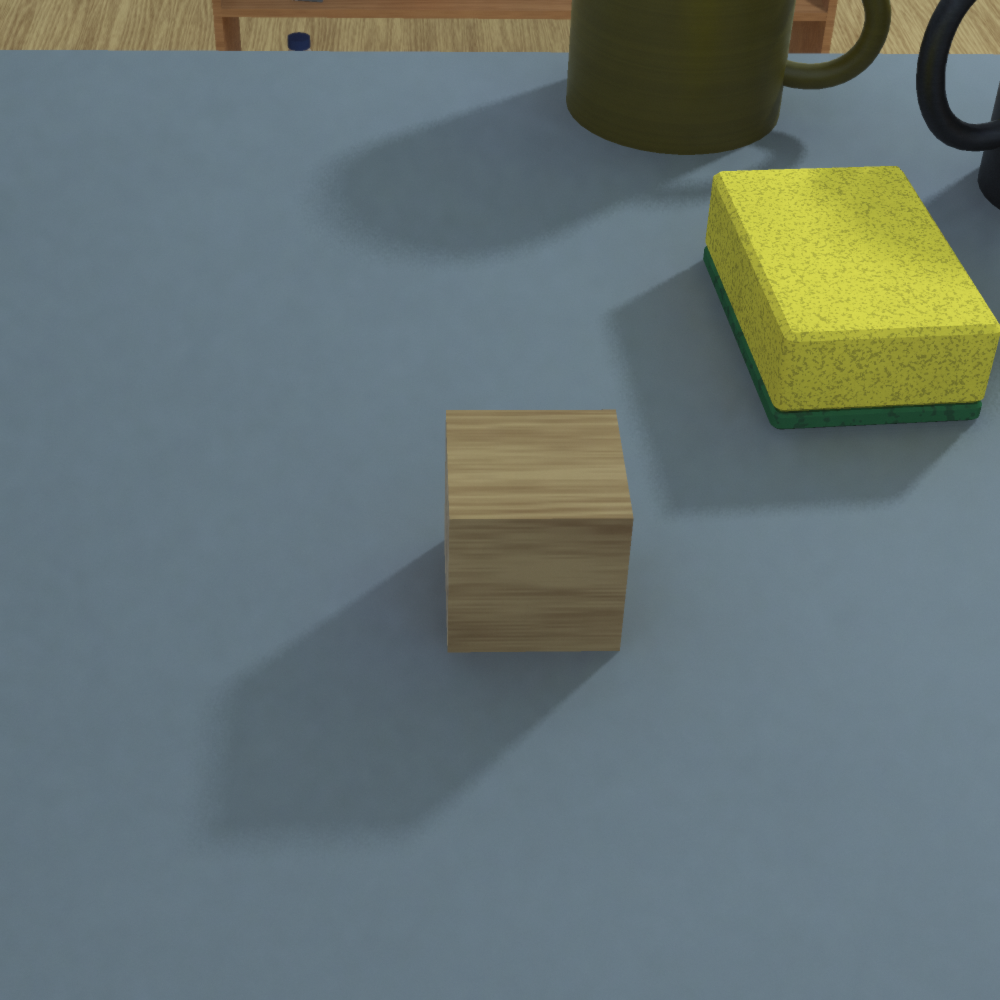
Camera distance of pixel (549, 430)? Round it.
The distance between the lens and pixel (549, 430) is 0.44 meters.

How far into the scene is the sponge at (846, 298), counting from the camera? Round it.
The distance between the camera and the sponge at (846, 298) comes out to 0.51 meters.

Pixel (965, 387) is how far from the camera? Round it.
The scene depth at pixel (965, 387) is 0.51 meters.

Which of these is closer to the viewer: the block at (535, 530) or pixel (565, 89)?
Measured from the camera, the closer of the block at (535, 530) and pixel (565, 89) is the block at (535, 530).

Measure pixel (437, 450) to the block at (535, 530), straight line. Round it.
The distance separating pixel (437, 450) and the block at (535, 530) is roughly 0.10 meters.

